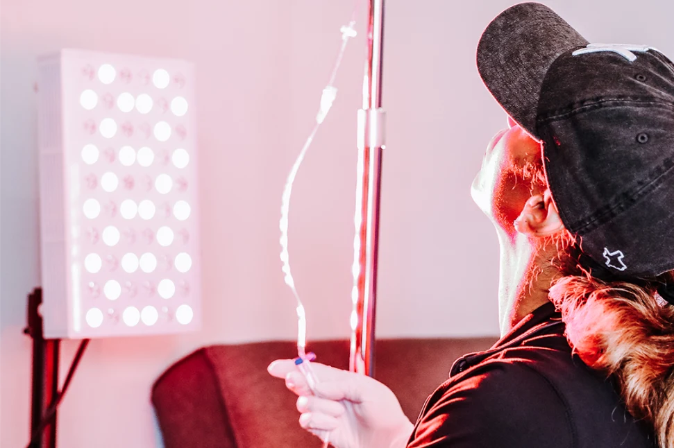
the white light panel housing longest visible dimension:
0.41 meters.
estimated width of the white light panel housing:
0.23 meters.
